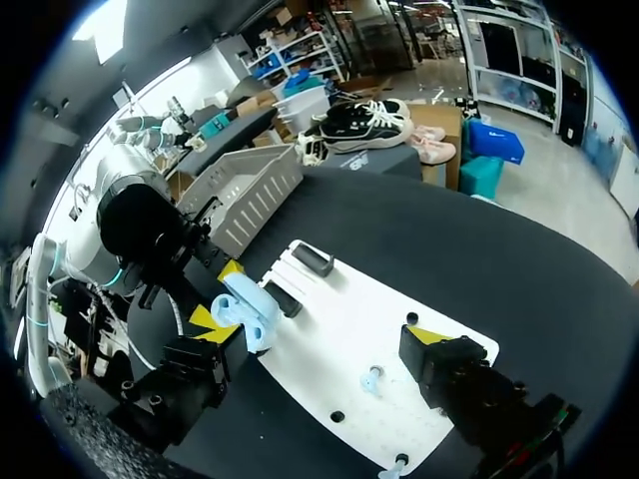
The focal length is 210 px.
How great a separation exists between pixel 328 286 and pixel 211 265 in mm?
138

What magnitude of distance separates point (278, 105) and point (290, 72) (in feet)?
8.303

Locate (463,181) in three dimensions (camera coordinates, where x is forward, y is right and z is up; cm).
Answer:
(85.8, 71.1, 35.3)

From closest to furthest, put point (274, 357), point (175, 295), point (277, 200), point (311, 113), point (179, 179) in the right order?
point (175, 295) < point (274, 357) < point (277, 200) < point (311, 113) < point (179, 179)

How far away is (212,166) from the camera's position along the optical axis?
1.760 ft

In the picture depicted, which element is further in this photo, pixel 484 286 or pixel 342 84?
pixel 342 84

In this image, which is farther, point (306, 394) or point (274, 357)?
point (274, 357)

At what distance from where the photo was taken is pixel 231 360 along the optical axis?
0.078 metres

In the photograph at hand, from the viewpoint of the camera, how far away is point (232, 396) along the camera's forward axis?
213mm

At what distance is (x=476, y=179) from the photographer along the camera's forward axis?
2.534ft

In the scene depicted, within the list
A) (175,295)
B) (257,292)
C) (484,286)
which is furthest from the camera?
(484,286)

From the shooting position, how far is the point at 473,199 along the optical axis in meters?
0.240

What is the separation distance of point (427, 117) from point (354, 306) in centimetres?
107.5

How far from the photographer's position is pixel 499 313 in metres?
0.155

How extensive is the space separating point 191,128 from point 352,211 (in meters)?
2.007

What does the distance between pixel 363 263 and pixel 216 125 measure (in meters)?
2.176

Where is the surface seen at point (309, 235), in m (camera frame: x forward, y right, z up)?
(0.320, -0.023, 0.024)

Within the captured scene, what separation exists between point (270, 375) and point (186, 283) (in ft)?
0.485

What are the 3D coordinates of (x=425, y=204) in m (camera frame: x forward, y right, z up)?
(0.269, 0.144, 0.066)

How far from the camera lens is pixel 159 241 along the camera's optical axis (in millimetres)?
154

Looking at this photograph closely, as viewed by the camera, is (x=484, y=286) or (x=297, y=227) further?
(x=297, y=227)

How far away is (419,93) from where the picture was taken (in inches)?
87.00

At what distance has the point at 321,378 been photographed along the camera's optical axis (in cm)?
18.8
